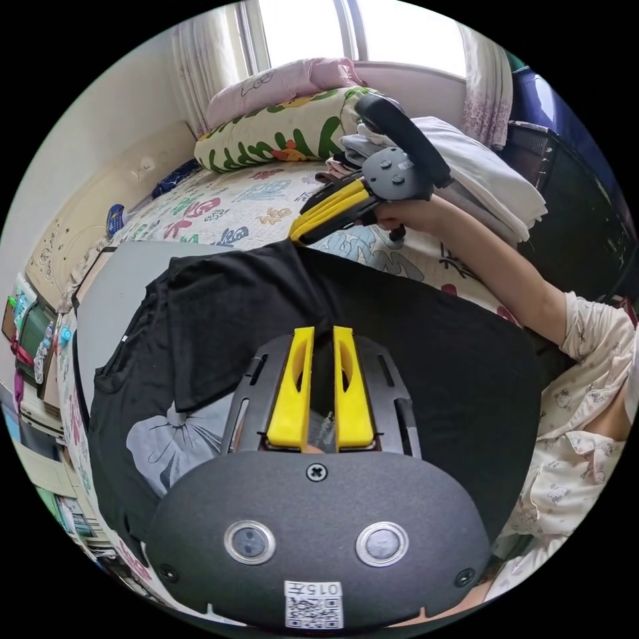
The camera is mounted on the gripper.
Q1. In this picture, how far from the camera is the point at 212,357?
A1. 38.5 cm.

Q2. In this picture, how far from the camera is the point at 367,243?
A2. 55.0 cm.

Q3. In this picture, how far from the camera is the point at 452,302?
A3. 39.7 cm.

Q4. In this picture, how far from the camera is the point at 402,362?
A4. 35.1 cm.

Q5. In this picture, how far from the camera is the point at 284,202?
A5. 73.8 cm.

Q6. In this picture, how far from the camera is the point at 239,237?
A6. 63.3 cm.

